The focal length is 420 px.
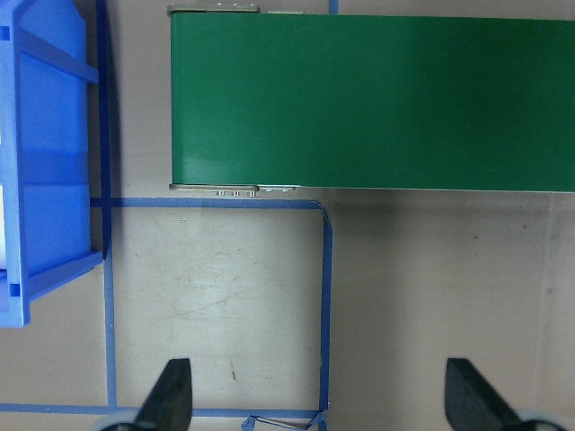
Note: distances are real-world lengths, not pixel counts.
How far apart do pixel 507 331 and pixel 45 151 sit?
0.50m

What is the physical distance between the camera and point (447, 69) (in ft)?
1.21

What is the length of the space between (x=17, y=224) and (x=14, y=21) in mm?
148

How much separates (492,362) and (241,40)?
1.405ft

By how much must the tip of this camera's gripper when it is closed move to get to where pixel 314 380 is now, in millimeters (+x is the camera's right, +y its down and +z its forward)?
(15, 126, 309)

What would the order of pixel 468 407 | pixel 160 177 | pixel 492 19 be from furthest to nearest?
pixel 160 177, pixel 492 19, pixel 468 407

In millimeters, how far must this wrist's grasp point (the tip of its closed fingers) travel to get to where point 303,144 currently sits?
246

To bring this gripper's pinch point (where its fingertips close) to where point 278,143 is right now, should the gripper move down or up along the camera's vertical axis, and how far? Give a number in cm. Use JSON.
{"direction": "up", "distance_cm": 12.4}

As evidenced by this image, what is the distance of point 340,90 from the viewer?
0.37 meters

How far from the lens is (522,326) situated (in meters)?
0.46

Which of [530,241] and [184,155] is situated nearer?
[184,155]

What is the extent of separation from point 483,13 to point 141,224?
421mm

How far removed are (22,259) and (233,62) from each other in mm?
234

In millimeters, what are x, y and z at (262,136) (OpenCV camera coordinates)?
(-24, -73, 373)

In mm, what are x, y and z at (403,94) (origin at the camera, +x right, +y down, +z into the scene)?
(101, -109, 370)

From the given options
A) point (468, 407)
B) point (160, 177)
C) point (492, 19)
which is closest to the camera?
point (468, 407)

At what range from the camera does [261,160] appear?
14.74 inches

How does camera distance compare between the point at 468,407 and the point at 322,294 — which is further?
the point at 322,294

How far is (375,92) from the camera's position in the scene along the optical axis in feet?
1.21

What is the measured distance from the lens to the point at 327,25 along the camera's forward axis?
0.36 m

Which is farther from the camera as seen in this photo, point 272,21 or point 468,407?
point 272,21

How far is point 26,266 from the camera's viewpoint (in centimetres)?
32.2

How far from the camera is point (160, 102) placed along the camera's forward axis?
17.20 inches

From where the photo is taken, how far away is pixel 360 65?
36.8 cm

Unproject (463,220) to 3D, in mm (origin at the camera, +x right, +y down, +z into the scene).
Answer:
(187, 3, 449)

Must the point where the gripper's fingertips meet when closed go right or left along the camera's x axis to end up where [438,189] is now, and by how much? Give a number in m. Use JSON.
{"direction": "right", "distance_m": 0.122}

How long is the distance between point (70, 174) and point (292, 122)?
22.2 cm
